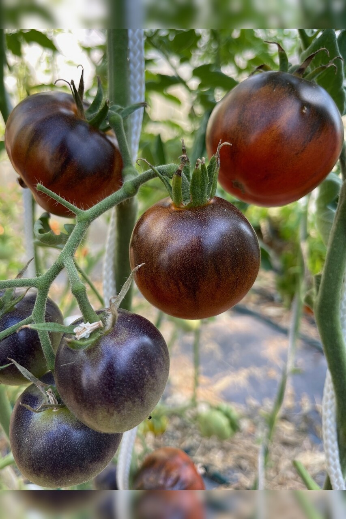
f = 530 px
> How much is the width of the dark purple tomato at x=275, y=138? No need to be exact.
5 centimetres
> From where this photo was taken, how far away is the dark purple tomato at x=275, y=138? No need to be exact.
22 centimetres
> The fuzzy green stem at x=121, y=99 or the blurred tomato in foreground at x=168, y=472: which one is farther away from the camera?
the blurred tomato in foreground
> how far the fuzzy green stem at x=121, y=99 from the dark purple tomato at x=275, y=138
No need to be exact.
7 centimetres
